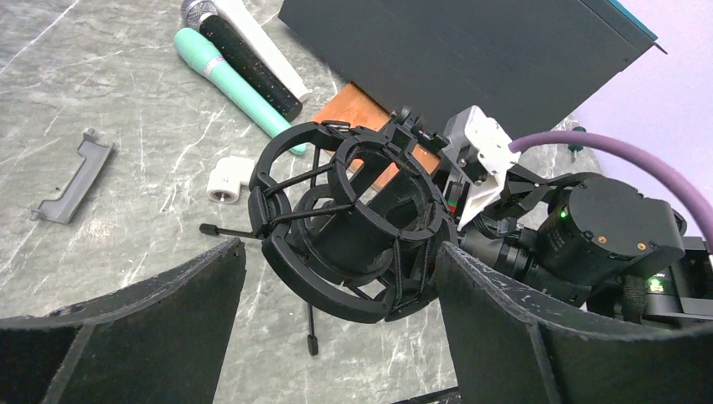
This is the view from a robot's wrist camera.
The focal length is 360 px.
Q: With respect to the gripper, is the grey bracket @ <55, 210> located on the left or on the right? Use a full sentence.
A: Compared with the jaws, the grey bracket is off to the left.
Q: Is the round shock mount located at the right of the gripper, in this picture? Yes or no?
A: Yes
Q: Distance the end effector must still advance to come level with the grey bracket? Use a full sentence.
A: Along where the gripper points, the separation between its tips and the grey bracket is 14.7 cm.
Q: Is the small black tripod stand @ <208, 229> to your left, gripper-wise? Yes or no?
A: Yes
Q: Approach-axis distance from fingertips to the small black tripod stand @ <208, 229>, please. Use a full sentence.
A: Ignoring sideways offset, the small black tripod stand @ <208, 229> is ahead of the fingertips along the tool axis by 16.5 cm.
